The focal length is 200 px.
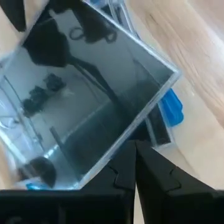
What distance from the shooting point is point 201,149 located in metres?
0.186

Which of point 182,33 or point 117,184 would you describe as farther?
point 182,33

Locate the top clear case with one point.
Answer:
[80, 93]

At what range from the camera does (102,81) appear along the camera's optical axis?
5.98 inches

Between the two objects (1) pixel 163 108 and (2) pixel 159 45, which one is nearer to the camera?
(1) pixel 163 108

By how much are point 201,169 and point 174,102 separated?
0.229 feet

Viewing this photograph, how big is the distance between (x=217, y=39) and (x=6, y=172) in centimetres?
29.5

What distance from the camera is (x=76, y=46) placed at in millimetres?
158

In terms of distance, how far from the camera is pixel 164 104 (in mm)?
169

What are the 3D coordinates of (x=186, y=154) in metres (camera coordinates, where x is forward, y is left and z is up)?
(0.191, -0.071, -0.040)

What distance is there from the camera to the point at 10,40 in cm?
27.0

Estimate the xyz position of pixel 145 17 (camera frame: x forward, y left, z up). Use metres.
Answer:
(0.205, -0.035, 0.097)

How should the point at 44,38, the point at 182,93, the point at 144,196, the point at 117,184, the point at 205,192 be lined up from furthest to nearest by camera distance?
1. the point at 182,93
2. the point at 44,38
3. the point at 144,196
4. the point at 117,184
5. the point at 205,192

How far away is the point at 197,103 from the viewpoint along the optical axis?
0.615 ft

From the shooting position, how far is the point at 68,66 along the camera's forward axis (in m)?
0.160

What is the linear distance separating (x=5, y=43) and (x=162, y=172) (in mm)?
284

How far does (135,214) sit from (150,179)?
15.9 centimetres

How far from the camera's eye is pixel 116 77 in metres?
0.148
